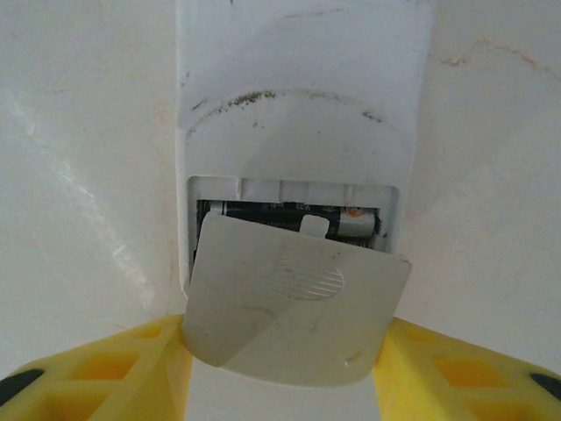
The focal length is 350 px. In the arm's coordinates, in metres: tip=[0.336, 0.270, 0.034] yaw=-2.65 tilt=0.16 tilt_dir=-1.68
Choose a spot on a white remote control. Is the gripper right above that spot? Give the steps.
White remote control: pixel (298, 105)
Going straight down, the gripper lands at: (283, 333)
Error right in the picture ≈ 0.003 m
Error up in the picture ≈ 0.059 m
Picture right, in the arm's axes = (cos(yaw), sin(yaw)) = (cos(-2.65), sin(-2.65)) = (-0.882, -0.472)
Picture up, in the arm's axes = (-sin(yaw), cos(yaw)) = (0.472, -0.882)
Move = error right × picture right + error up × picture up = 0.003 × (-0.882, -0.472) + 0.059 × (0.472, -0.882) = (0.025, -0.053) m
Target = tip + move = (0.336, 0.270) + (0.025, -0.053) = (0.361, 0.217) m
Distance to move = √(0.025² + (-0.053)²) = 0.059 m
Lined up (within 0.02 m)? 0.059 ≥ 0.02, so no
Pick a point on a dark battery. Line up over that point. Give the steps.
Dark battery: pixel (289, 211)
Going straight down, the gripper lands at: (283, 333)
Error right in the picture ≈ 0.002 m
Error up in the picture ≈ 0.034 m
Picture right, in the arm's axes = (cos(yaw), sin(yaw)) = (cos(-2.65), sin(-2.65)) = (-0.882, -0.472)
Picture up, in the arm's axes = (-sin(yaw), cos(yaw)) = (0.472, -0.882)
Move = error right × picture right + error up × picture up = 0.002 × (-0.882, -0.472) + 0.034 × (0.472, -0.882) = (0.014, -0.031) m
Target = tip + move = (0.336, 0.270) + (0.014, -0.031) = (0.350, 0.239) m
Distance to move = √(0.014² + (-0.031)²) = 0.034 m
Lined up already (within 0.02 m)? 0.034 ≥ 0.02, so no
